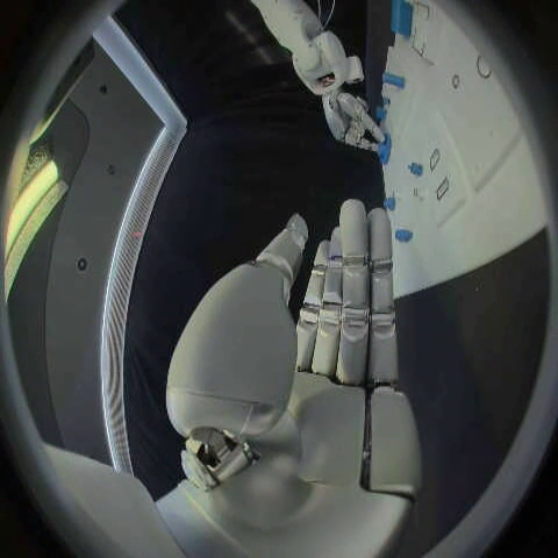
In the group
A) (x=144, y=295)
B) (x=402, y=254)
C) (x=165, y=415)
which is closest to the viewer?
(x=402, y=254)

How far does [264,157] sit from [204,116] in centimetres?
106.9

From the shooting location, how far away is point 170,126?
3.870ft

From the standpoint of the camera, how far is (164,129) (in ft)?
3.705

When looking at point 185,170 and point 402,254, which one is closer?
point 402,254

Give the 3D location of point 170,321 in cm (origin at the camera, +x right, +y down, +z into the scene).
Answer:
(-67.2, 20.4, 78.6)

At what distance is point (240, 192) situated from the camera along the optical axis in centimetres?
82.0

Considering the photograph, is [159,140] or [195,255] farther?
[159,140]

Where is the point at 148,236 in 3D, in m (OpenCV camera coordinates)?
(-1.093, -0.276, 0.982)

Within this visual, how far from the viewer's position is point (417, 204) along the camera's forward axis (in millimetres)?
174

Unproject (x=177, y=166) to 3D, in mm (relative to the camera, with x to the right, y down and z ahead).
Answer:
(-934, -797, 1073)

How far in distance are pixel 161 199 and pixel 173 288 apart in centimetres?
73.7

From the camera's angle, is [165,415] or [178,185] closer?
[165,415]

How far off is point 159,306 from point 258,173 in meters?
0.902

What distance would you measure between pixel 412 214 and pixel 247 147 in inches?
40.42

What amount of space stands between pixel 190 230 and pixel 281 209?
0.585 m

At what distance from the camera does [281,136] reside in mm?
839

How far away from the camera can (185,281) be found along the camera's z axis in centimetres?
80.2

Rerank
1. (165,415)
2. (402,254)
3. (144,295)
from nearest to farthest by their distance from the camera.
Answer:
(402,254) → (165,415) → (144,295)

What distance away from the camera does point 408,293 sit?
0.208 m

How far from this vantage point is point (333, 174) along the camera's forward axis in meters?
0.717

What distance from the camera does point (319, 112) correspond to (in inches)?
32.45

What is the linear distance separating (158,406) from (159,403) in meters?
0.020
